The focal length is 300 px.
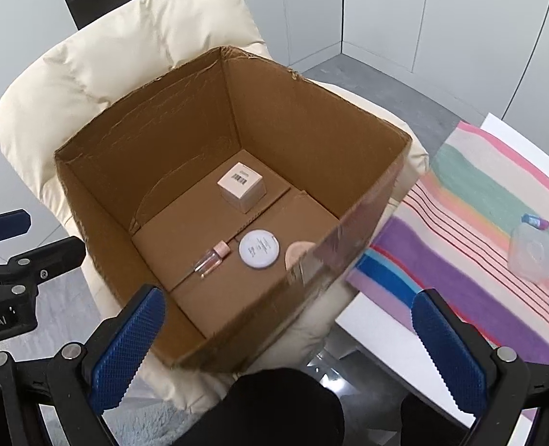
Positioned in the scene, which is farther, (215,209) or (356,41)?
(356,41)

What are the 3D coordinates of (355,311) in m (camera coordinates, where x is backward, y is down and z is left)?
(-0.345, 0.110, -0.099)

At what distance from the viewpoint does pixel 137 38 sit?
39.6cm

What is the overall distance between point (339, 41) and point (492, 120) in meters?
1.118

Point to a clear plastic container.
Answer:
(531,254)

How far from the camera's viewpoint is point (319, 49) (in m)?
1.265

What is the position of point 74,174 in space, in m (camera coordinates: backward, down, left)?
(-0.317, -0.057, 0.259)

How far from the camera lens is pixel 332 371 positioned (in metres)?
0.723

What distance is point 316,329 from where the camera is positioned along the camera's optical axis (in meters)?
0.398

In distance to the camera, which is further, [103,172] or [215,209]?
[215,209]

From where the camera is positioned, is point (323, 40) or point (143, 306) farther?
point (323, 40)

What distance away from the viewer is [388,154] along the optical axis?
27.5cm

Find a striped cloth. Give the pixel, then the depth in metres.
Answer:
(469, 209), 0.386 metres

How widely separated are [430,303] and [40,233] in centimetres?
124.1

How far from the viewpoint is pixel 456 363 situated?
7.0cm

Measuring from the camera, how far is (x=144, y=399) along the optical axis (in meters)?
0.706

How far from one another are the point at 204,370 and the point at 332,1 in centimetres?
145.6

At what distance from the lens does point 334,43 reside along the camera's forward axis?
4.247ft

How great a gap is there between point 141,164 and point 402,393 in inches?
32.02
